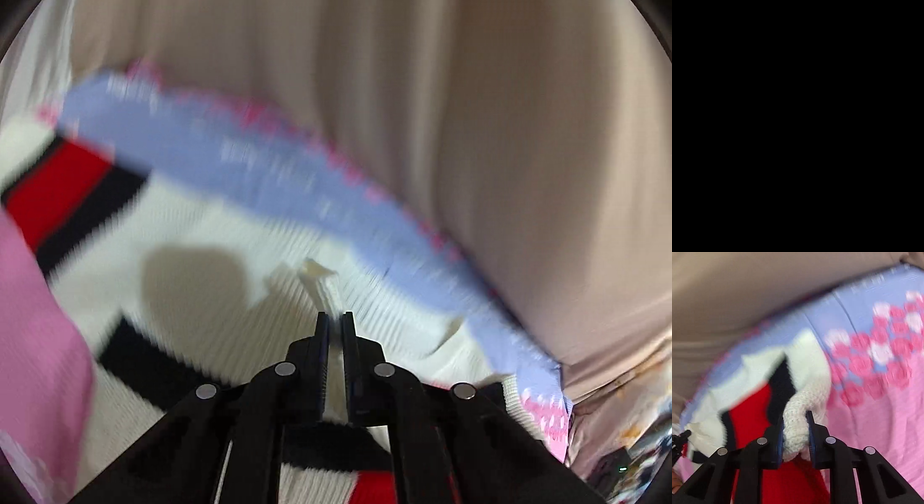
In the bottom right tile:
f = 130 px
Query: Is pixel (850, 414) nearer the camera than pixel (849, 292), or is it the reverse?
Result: Pixel (850, 414).
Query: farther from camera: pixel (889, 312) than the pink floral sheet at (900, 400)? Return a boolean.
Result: True
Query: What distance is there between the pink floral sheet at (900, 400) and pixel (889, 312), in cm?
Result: Around 17.8 cm.
